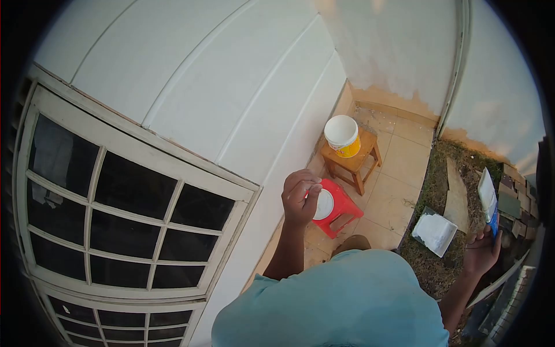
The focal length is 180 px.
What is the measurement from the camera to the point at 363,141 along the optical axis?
0.93 m

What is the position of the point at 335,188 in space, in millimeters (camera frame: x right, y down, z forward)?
(330, 45, 998)

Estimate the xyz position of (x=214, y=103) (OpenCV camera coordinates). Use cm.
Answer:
(-23.8, -29.1, 59.4)

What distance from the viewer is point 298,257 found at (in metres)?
0.40

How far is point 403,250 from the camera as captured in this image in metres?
1.03

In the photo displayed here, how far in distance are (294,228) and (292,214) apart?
0.04 meters

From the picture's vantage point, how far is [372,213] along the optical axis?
1192mm

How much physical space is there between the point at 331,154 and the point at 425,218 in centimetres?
92.1

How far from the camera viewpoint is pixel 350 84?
1261 millimetres

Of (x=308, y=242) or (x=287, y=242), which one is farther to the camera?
(x=308, y=242)

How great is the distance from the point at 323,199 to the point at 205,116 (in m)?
0.75

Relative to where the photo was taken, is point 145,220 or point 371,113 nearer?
point 145,220

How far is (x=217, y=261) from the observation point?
873mm

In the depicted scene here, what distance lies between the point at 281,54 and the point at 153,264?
44.29 inches

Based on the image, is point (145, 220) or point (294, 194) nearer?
point (294, 194)

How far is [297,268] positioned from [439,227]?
1.28 metres

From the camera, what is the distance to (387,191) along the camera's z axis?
3.883 ft

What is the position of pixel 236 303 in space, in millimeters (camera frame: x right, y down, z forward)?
(-68, 198, 234)

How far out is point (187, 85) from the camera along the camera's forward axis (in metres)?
0.49

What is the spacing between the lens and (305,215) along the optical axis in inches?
14.04

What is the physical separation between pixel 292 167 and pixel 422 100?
3.689 feet

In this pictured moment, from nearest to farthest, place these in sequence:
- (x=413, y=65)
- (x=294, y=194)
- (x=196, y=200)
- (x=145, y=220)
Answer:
1. (x=294, y=194)
2. (x=145, y=220)
3. (x=413, y=65)
4. (x=196, y=200)

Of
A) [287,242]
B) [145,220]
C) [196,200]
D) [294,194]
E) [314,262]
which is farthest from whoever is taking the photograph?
[196,200]
